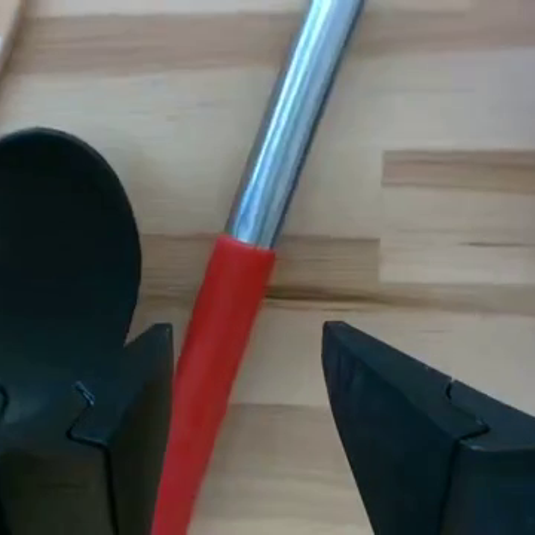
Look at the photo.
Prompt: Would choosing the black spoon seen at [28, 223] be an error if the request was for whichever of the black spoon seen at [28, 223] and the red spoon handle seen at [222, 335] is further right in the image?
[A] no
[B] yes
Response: [B] yes

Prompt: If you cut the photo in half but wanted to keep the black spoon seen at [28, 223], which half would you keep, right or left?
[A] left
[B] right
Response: [A] left

